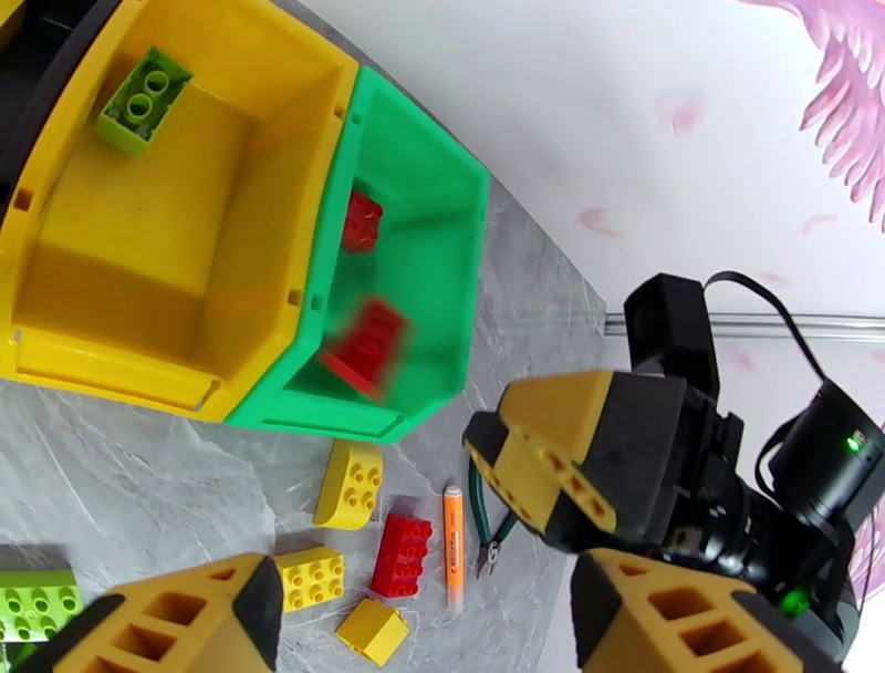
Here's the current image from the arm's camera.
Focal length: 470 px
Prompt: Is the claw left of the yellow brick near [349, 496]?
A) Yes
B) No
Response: B

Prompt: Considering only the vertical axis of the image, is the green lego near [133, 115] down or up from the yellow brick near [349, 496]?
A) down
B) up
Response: B

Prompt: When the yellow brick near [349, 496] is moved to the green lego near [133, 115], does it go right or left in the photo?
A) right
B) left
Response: B

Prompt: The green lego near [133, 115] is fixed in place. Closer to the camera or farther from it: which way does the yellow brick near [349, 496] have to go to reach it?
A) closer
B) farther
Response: A

